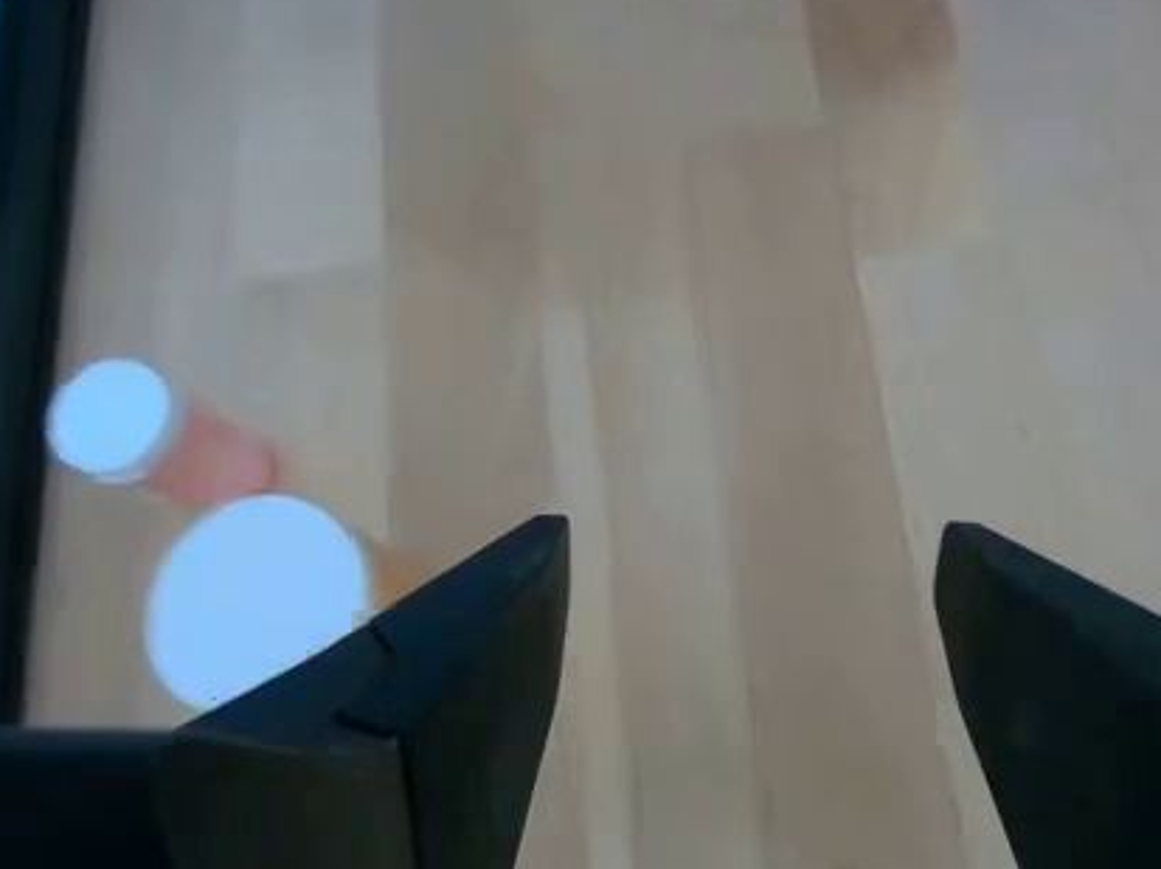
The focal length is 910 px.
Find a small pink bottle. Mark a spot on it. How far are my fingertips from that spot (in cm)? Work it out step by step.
Where the fingertips would meet: pixel (758, 565), depth ≈ 11.0 cm
Small pink bottle: pixel (139, 434), depth ≈ 19.8 cm
Forward = object depth - fingertip depth = 19.8 - 11.0 = 8.8 cm
Right of the fingertips ≈ -12.7 cm
Down from the fingertips ≈ -1.3 cm
Straight-line distance = sqrt(forward^2 + right^2 + down^2) = sqrt(8.8^2 + (-12.7)^2 + (-1.3)^2) = 15.5 cm
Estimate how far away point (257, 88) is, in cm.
29.8
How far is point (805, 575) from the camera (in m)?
0.244
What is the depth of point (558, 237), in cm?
27.7
